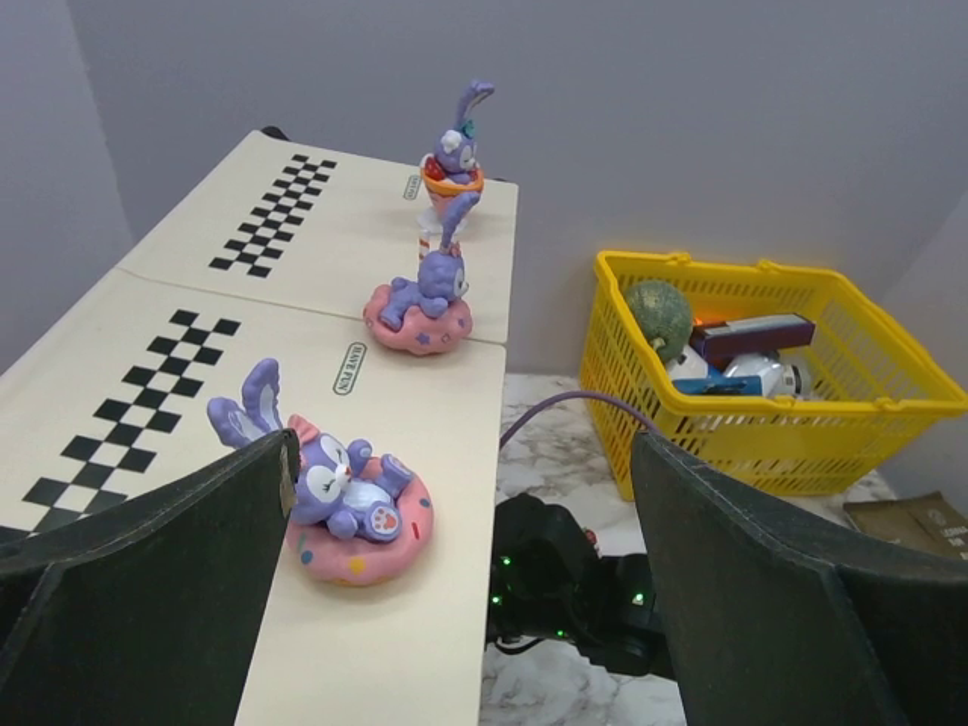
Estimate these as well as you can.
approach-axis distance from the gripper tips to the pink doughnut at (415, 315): 15.8 centimetres
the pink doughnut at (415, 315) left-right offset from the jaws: left 3.5 centimetres
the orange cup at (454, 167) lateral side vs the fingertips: left
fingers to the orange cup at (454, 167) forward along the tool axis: 30.3 centimetres
